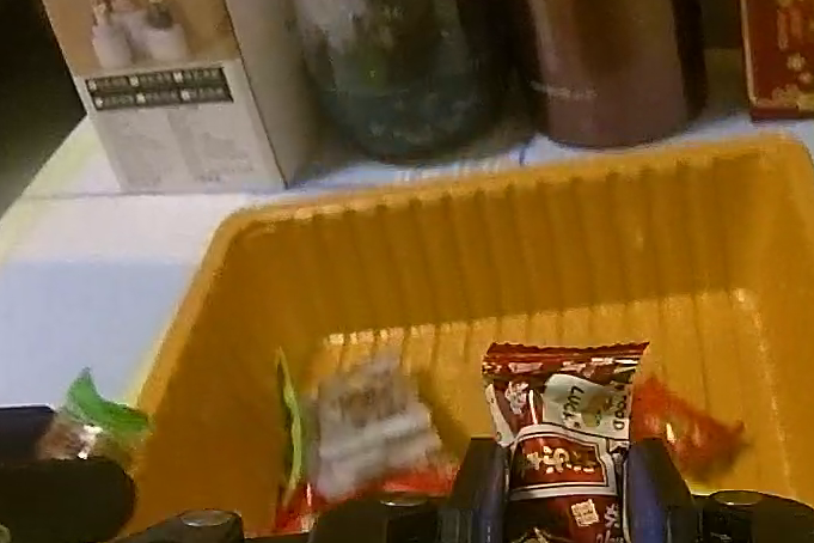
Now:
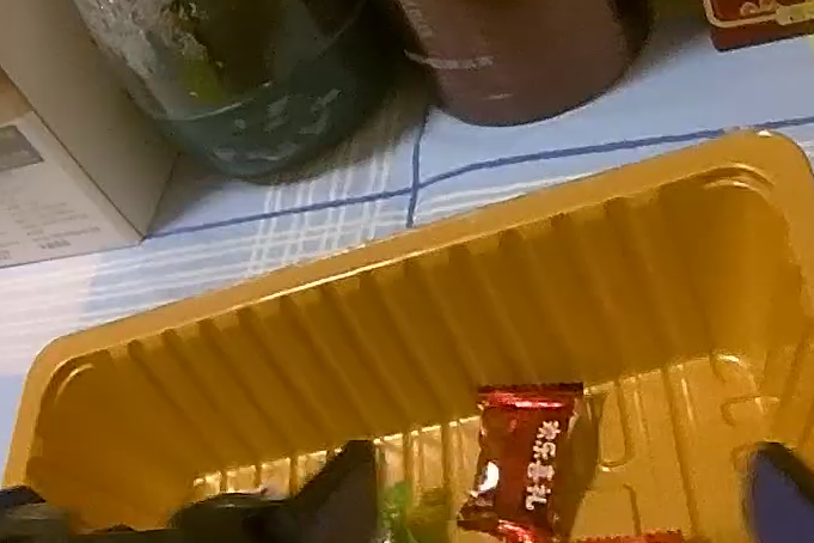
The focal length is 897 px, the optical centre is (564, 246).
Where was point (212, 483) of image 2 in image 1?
[336, 345]
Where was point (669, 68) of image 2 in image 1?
[715, 129]
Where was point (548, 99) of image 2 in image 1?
[624, 134]
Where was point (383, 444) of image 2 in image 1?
[480, 327]
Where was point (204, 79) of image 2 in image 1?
[381, 66]
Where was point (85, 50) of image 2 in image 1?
[280, 32]
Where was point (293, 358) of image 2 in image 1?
[436, 245]
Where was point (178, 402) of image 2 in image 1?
[333, 271]
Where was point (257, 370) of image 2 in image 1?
[406, 251]
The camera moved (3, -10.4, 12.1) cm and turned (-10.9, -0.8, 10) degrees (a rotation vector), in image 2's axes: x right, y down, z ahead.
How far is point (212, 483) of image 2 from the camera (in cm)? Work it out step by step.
In image 1: (336, 345)
Lens distortion: too large to triangulate
Depth by eye ≈ 31.3 cm
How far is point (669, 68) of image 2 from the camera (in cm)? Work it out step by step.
In image 1: (715, 129)
Lens distortion: small
Without the rotation = (715, 129) rotated by (10.9, 0.8, -10) degrees = (696, -78)
Disparity in y = -78 − 68 = -146 px
Pixels from centre = -78 − 246 = -324 px
Depth = (focal length × move down − pixels from centre × move ahead) ÷ disparity = (897 × (-10.4) − (-324) × 12.1) ÷ (-146) = (-9328.8 − (-3920.4)) ÷ (-146) = -5408.4 ÷ (-146) = 37.0 cm
